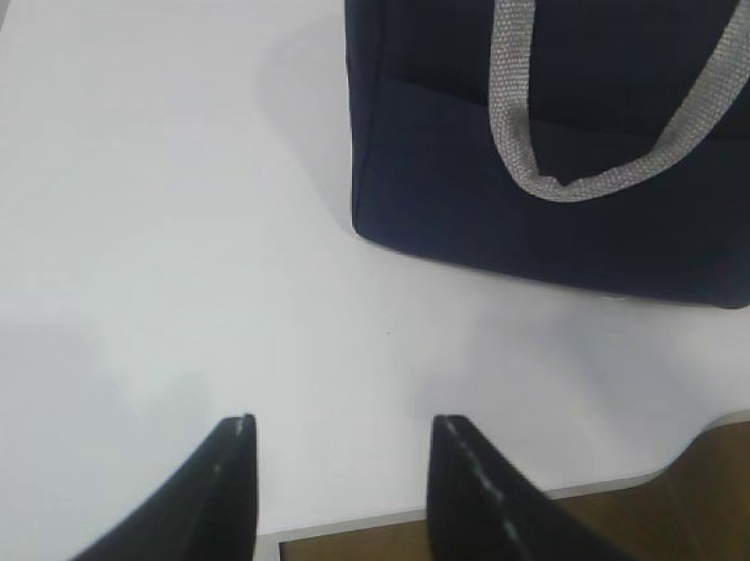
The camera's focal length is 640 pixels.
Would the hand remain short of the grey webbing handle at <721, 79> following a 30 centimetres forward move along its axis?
no
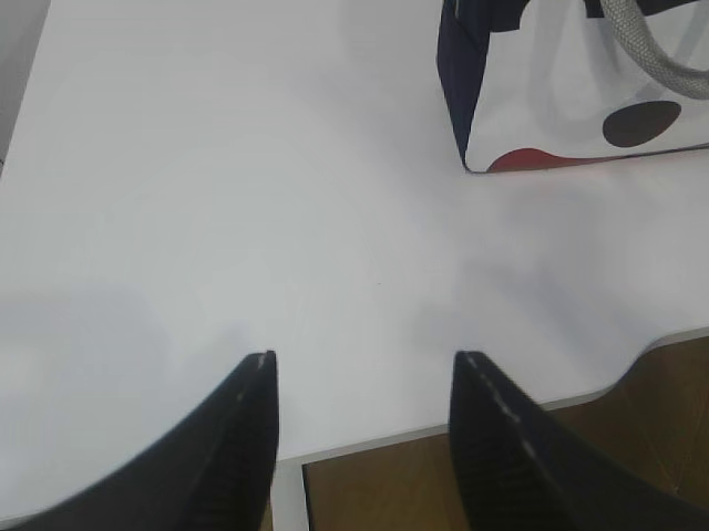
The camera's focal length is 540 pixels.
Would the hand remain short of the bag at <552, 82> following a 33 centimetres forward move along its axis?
no
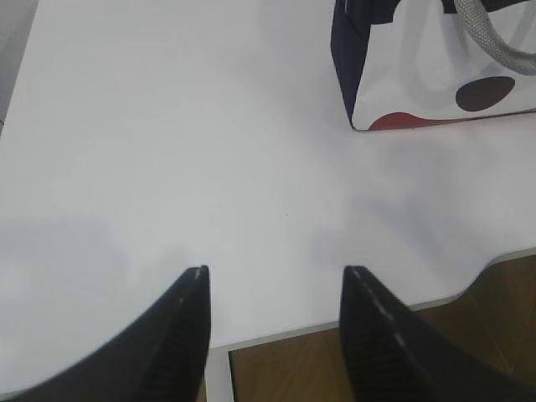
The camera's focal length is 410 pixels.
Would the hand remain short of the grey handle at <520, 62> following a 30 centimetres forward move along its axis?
no
